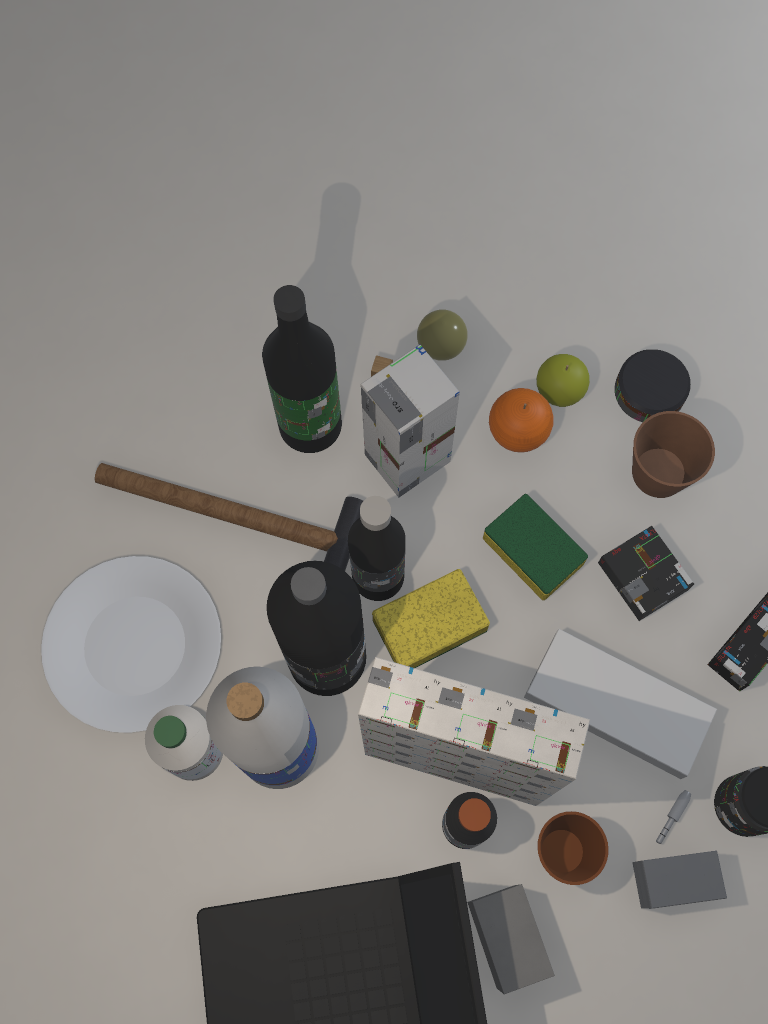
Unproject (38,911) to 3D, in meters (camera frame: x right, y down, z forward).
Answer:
(-0.361, 0.418, 1.203)

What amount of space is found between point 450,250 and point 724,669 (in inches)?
24.11

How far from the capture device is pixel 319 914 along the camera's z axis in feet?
3.900

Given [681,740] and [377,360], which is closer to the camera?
[681,740]

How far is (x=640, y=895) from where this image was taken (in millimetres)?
1194

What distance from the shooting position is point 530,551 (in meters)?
1.290

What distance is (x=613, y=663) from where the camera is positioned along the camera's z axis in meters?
1.250

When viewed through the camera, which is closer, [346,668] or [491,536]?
[346,668]

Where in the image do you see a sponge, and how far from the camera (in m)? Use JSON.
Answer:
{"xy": [534, 546], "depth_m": 1.292}

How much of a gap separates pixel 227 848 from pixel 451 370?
0.612 m

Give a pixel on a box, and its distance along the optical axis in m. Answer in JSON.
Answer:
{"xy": [622, 704], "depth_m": 1.236}

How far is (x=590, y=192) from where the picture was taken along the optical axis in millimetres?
1481

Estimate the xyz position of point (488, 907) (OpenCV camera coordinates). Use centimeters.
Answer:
(10.2, 38.6, 112.3)

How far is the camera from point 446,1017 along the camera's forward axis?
3.497ft

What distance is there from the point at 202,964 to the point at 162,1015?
0.211ft

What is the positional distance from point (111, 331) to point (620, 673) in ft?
2.411

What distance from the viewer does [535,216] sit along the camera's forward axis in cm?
147.0

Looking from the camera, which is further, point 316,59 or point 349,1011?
point 316,59

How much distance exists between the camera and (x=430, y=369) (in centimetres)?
118.3
